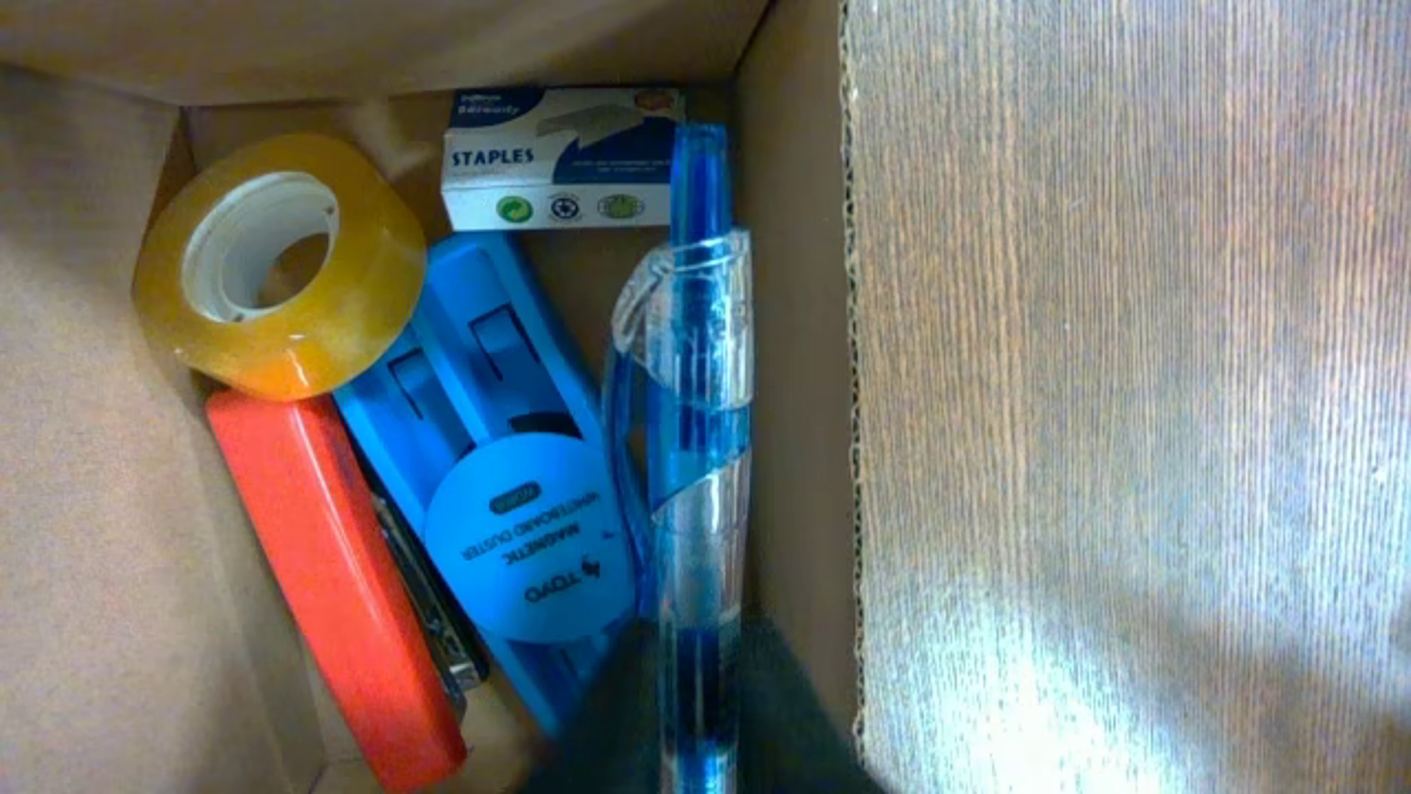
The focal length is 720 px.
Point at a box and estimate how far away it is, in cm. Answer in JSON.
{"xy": [556, 157], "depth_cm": 15.0}
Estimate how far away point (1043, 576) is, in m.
0.22
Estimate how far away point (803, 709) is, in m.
0.07
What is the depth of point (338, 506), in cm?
16.1
